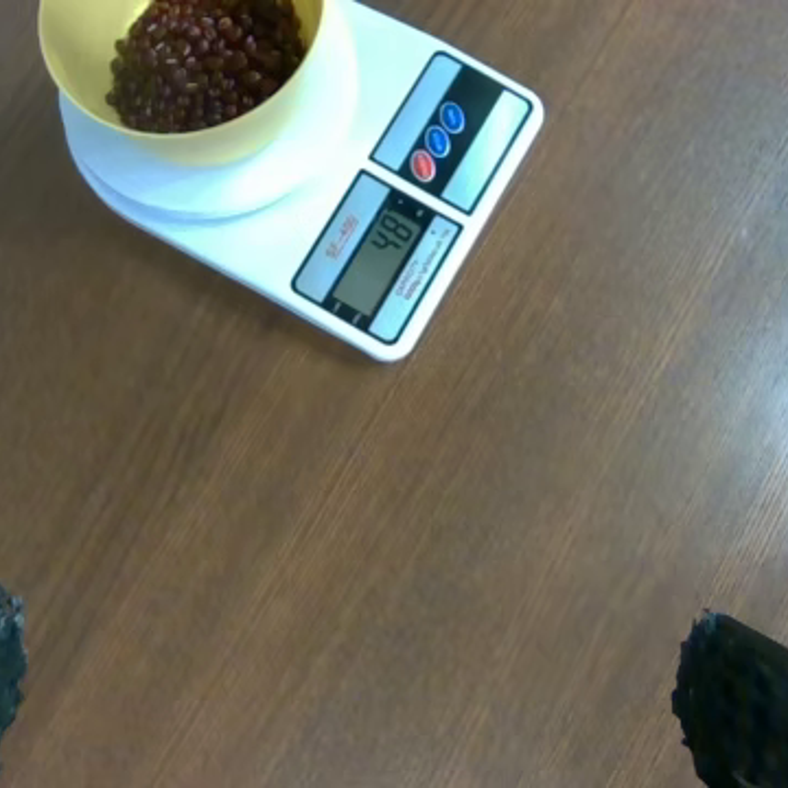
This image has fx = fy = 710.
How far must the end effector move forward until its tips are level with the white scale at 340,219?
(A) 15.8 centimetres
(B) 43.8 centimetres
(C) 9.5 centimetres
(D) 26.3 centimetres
D
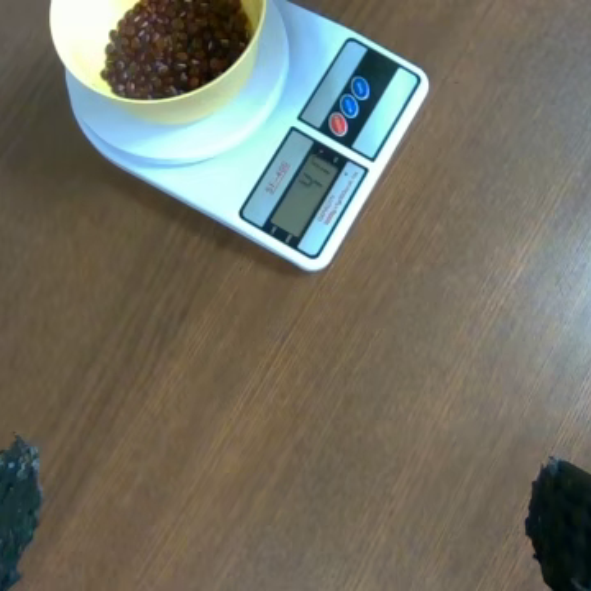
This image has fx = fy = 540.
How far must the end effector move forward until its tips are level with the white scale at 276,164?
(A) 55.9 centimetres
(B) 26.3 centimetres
B
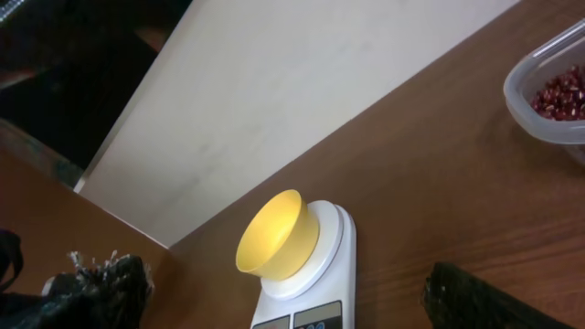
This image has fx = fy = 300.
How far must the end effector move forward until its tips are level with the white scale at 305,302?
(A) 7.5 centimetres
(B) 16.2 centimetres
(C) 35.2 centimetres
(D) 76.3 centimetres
B
